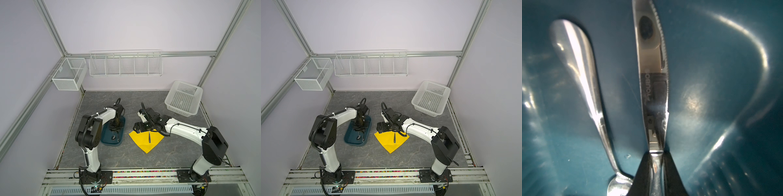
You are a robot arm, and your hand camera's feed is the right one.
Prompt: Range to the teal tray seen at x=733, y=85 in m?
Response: 0.06

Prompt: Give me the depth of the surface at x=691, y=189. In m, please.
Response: 0.11

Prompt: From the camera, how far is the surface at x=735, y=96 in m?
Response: 0.06

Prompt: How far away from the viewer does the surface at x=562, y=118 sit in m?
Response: 0.07

